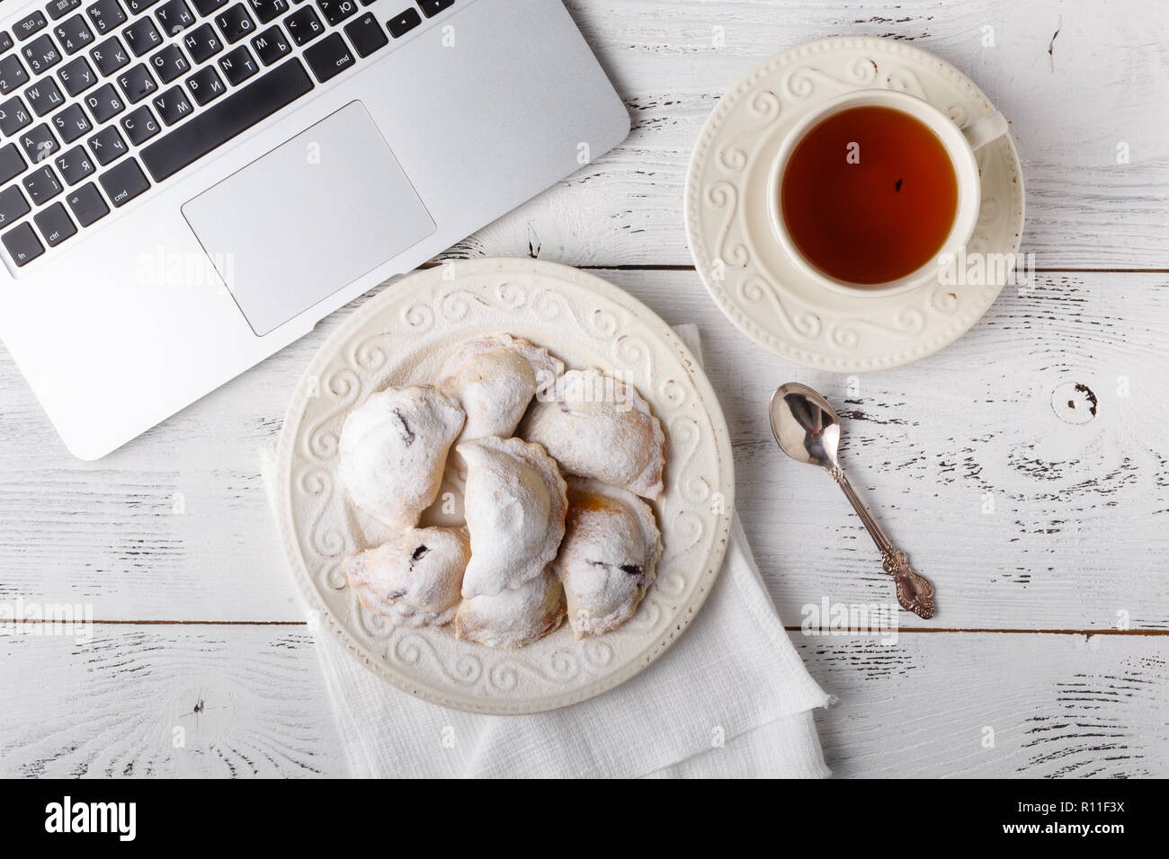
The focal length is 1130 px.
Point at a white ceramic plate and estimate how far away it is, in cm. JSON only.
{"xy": [416, 358], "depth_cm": 56.5}
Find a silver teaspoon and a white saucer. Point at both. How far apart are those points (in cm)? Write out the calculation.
Silver teaspoon: at (819, 447), depth ≈ 59.2 cm
White saucer: at (756, 248), depth ≈ 55.5 cm
Offset across the image ≈ 10.6 cm
Depth offset = 59.2 - 55.5 = 3.7 cm
Straight-line distance = sqrt(offset across the image^2 + depth offset^2) = sqrt(10.6^2 + 3.7^2) = 11.2 cm
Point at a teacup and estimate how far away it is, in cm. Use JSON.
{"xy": [958, 162], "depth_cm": 52.3}
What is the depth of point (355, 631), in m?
0.555
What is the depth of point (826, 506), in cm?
60.5
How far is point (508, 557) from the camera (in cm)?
52.9
